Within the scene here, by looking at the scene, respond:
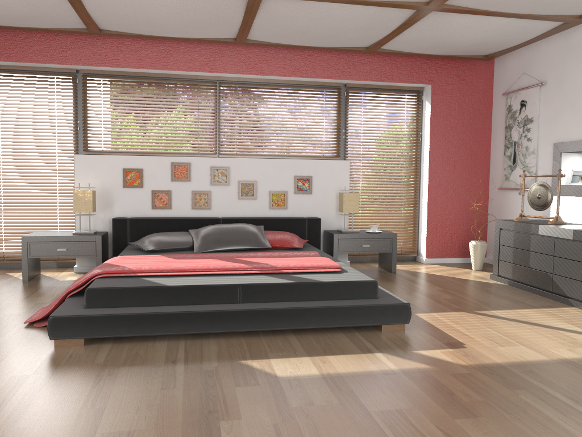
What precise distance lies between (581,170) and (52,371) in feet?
15.6

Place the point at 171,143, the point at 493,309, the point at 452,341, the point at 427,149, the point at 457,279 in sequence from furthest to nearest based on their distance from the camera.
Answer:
the point at 427,149 → the point at 171,143 → the point at 457,279 → the point at 493,309 → the point at 452,341

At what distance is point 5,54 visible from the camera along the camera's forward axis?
498 cm

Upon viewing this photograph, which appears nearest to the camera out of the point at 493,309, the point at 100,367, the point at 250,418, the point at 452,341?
the point at 250,418

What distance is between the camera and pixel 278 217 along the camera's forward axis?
541 centimetres

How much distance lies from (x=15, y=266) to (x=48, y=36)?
2395mm

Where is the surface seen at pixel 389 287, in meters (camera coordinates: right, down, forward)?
(0.91, 0.63, 4.65)

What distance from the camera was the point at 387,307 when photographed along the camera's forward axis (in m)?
3.22

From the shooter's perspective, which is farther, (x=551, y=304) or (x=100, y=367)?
(x=551, y=304)

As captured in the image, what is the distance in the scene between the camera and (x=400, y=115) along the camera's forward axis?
6.03m

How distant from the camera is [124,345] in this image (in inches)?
115

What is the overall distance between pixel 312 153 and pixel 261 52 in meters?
1.27

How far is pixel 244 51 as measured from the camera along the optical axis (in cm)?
543

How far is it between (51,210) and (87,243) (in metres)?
0.96

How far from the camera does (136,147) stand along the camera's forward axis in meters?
5.46

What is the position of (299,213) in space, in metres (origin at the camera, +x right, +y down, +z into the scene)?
(0.09, -0.05, 5.57)

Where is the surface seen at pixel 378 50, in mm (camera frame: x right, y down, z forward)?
(935, -1801, 5405)

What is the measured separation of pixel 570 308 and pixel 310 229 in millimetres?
2538

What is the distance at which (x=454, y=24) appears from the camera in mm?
4423

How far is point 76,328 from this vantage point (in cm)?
286

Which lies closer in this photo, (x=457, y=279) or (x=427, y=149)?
(x=457, y=279)

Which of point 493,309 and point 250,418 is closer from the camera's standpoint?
point 250,418

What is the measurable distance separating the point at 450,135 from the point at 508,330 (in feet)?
10.4
